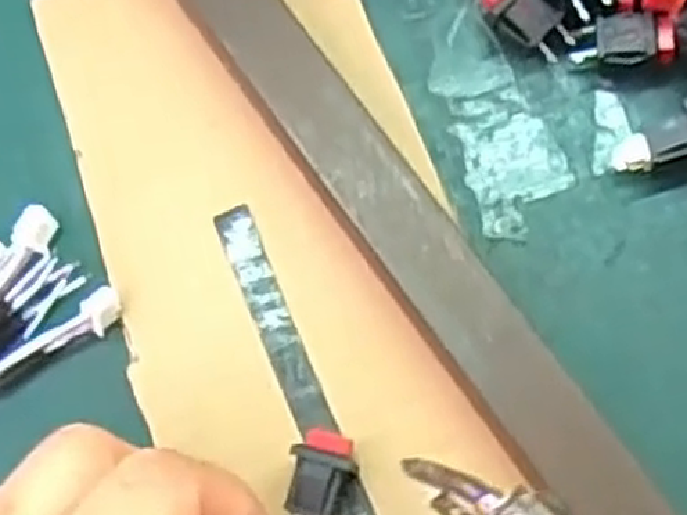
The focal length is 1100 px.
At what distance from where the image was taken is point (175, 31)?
28.3cm

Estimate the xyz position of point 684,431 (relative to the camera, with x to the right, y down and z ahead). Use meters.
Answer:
(0.078, 0.040, 0.253)

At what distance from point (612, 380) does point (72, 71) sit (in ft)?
0.510

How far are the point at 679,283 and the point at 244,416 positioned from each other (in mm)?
108

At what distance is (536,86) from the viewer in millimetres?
281

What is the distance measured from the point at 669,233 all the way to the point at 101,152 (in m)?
0.142

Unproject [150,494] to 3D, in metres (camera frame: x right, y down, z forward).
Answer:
(-0.035, 0.043, 0.199)

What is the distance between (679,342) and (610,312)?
0.017 metres

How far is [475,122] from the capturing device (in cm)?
27.8

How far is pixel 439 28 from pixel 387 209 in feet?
0.202

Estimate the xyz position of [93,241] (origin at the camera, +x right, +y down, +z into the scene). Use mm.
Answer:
(-62, -4, 273)

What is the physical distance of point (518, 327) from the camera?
0.795 ft

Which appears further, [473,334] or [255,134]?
[255,134]

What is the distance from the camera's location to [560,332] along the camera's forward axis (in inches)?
10.27

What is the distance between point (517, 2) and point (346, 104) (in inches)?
2.03

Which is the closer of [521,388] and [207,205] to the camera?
[521,388]

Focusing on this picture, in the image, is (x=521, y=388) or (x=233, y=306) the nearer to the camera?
(x=521, y=388)

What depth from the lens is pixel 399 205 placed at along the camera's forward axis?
0.831 ft

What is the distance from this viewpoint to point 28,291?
262mm

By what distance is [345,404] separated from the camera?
25.5 centimetres

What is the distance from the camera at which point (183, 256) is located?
10.54 inches
